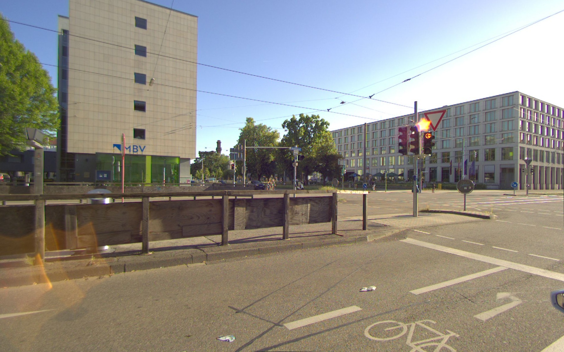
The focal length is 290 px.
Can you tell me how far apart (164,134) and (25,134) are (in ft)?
84.5

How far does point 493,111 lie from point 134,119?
8187 cm

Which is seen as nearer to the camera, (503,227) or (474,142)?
(503,227)

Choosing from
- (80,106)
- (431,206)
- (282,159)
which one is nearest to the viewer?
(431,206)

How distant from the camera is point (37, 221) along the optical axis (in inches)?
169

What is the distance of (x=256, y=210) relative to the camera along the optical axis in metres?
6.23

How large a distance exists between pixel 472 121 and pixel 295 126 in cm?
4933

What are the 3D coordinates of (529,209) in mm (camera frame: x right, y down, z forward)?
(12055, 1489, 14210)

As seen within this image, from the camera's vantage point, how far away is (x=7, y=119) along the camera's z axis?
891 inches

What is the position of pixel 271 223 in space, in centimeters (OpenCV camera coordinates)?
(-28, 97, 640)

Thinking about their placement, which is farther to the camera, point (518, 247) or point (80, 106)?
point (80, 106)

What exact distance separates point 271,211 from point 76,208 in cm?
352

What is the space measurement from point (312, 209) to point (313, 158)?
5564cm

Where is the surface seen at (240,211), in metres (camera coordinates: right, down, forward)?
(-0.90, 0.66, 5.97)

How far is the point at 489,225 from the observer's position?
953 cm

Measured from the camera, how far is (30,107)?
984 inches

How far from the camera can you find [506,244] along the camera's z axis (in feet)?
22.2

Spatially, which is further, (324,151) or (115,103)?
(324,151)

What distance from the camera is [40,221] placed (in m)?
4.34

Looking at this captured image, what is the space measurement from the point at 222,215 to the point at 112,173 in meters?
30.0

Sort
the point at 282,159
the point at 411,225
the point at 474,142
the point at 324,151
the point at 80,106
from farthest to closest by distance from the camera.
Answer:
the point at 474,142, the point at 282,159, the point at 324,151, the point at 80,106, the point at 411,225

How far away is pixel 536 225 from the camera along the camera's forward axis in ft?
31.9

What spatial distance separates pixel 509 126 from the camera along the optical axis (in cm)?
7110
